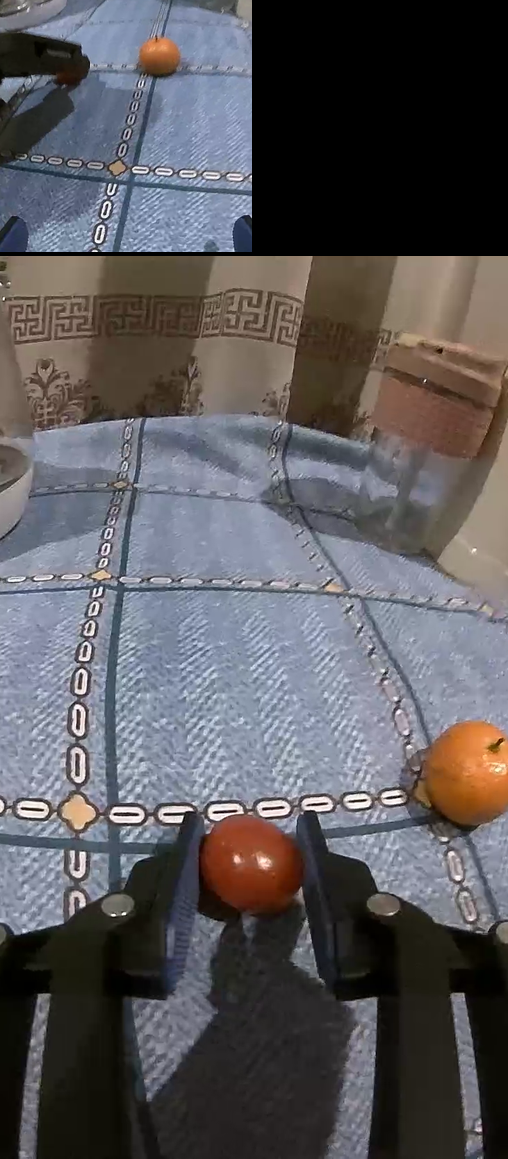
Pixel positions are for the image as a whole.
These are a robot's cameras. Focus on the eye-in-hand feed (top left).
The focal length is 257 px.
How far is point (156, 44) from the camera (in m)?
0.23
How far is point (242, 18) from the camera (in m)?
0.34
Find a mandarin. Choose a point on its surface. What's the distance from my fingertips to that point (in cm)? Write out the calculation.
Where the fingertips would meet: at (129, 218), depth ≈ 12.9 cm
Mandarin: at (159, 56), depth ≈ 22.9 cm
Forward = object depth - fingertip depth = 22.9 - 12.9 = 10.0 cm
Right of the fingertips ≈ 2.9 cm
Down from the fingertips ≈ -12.2 cm
Straight-line distance = √(forward² + right² + down²) = √(10.0² + 2.9² + (-12.2)²) = 16.0 cm
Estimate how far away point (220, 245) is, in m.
0.13
